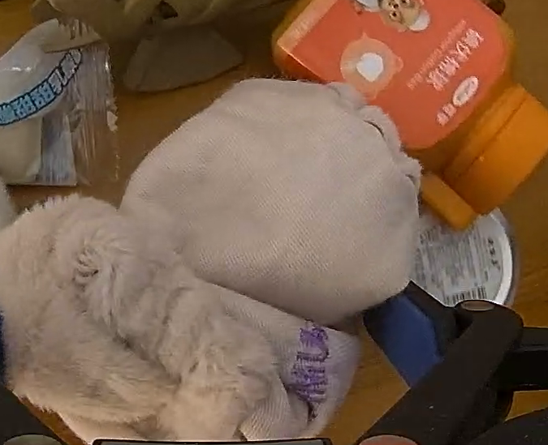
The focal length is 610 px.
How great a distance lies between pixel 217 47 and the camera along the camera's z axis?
0.21 metres

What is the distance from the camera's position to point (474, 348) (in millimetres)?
87

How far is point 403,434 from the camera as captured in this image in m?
0.07

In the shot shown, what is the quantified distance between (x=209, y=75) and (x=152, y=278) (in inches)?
4.84

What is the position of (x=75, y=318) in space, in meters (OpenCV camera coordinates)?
(-0.035, 0.018, 0.103)

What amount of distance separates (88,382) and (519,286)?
0.17 metres

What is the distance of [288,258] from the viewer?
0.12m

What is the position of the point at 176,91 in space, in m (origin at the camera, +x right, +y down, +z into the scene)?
(-0.035, -0.047, 0.210)

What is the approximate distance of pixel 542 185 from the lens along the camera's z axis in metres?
0.23

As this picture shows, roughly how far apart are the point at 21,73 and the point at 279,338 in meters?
0.12

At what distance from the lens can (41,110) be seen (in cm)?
17.7

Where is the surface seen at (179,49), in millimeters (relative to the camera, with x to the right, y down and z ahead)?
(-33, -61, 204)

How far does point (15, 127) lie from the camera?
6.86 inches

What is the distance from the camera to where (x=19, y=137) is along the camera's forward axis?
0.575 feet

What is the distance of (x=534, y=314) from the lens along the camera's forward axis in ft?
0.73
